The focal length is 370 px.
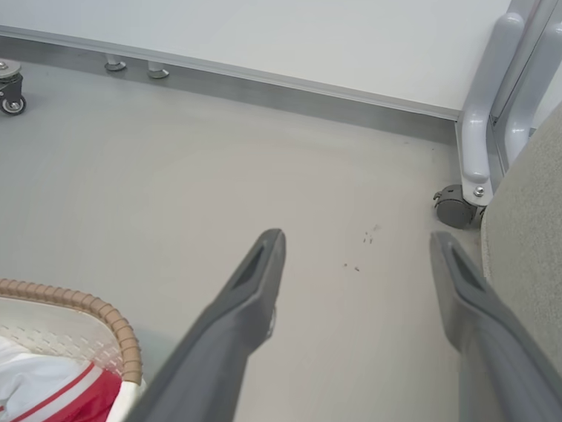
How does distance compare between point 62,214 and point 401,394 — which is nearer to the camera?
point 401,394

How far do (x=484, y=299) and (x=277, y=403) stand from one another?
32.5 cm

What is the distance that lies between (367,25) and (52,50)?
67.7 centimetres

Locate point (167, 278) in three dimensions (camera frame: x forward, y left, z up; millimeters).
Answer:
(450, 129, -78)

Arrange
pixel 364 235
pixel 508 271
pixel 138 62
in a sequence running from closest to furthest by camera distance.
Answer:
pixel 508 271
pixel 364 235
pixel 138 62

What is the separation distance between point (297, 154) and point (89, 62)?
49.9 centimetres

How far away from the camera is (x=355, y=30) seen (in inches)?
20.87

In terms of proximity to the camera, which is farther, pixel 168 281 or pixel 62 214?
pixel 62 214

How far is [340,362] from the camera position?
0.37 metres

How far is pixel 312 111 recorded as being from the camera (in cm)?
68.3

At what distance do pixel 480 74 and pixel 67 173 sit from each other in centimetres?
62.3

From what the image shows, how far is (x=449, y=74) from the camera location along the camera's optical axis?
0.53 m

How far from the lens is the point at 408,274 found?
1.447ft

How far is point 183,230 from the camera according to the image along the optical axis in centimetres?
49.8

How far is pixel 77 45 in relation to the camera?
0.70 meters

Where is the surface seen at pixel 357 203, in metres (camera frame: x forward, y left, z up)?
(0.525, -0.112, 0.011)

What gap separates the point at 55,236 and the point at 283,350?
322 millimetres

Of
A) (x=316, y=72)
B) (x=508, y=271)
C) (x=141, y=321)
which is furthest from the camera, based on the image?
(x=316, y=72)

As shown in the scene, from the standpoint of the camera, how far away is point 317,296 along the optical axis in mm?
425

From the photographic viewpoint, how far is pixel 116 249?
481 millimetres

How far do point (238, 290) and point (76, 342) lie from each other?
10.29 inches

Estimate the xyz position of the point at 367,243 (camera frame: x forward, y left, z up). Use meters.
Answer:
(0.475, -0.116, -0.043)

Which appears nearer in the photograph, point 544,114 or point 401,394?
point 401,394
